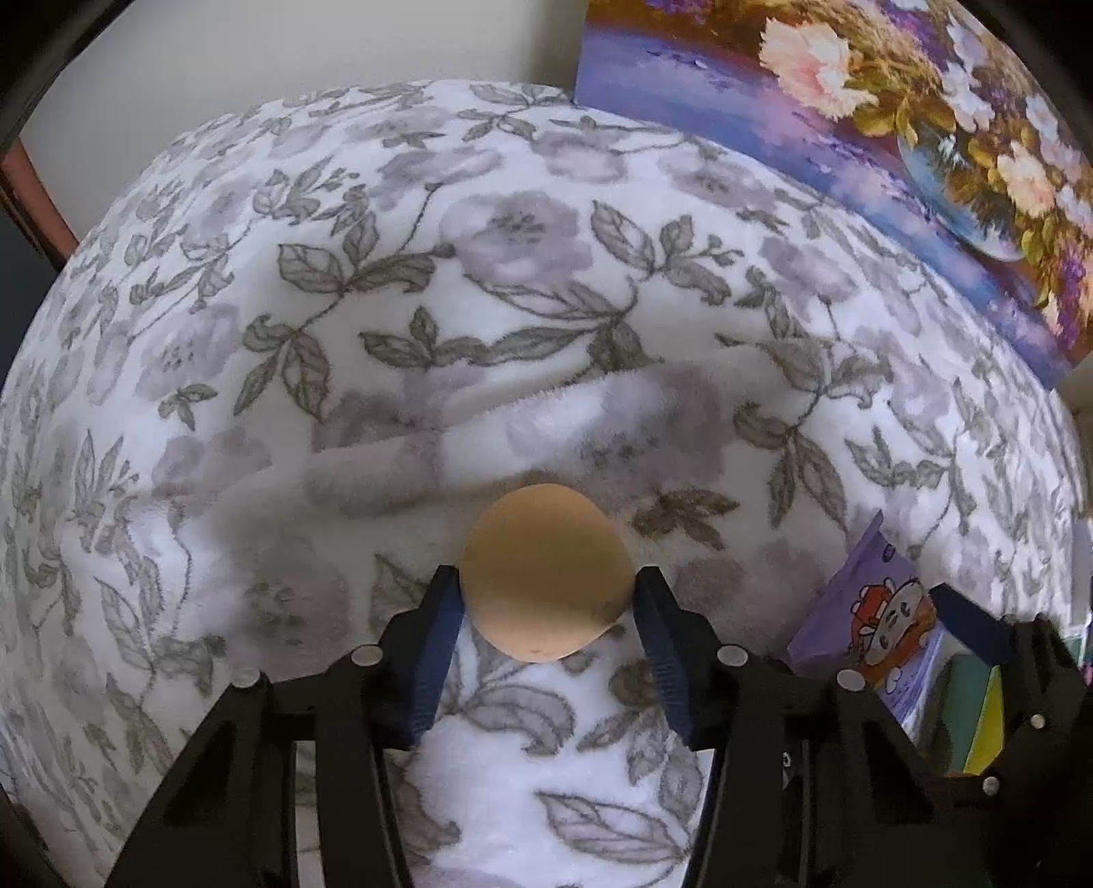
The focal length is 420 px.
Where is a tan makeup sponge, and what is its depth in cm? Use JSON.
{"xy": [544, 565], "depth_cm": 11.4}
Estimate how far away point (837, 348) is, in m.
0.145
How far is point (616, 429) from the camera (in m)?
0.134
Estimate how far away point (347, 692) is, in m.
0.065
